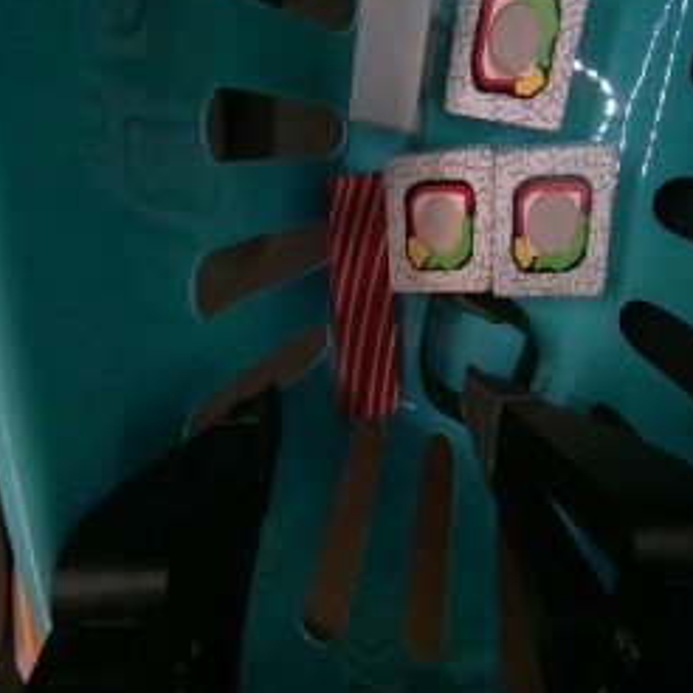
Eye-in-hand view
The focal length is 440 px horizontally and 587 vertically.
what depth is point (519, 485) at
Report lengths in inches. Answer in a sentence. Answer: Its depth is about 4.7 inches.
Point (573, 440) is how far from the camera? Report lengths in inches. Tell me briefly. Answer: Looks like 3.7 inches.
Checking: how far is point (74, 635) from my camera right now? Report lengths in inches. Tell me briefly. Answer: Around 2.7 inches.
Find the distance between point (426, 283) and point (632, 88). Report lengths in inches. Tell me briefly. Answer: Around 3.3 inches.
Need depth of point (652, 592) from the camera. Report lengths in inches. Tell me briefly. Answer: Looks like 2.7 inches.
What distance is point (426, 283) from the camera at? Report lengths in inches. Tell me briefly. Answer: Approximately 6.7 inches.
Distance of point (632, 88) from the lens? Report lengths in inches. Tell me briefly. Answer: About 5.9 inches from the camera.
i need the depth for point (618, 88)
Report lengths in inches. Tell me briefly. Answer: Approximately 5.9 inches.
